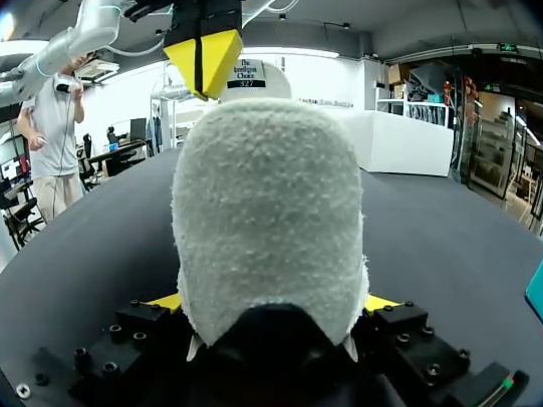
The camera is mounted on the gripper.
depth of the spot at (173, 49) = 8.6 centimeters
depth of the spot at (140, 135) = 189.2 centimeters
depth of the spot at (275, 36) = 355.5 centimeters
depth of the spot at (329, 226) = 6.1 centimeters
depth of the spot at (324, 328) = 6.1 centimeters
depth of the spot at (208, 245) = 6.0 centimeters
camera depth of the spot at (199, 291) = 6.2 centimeters
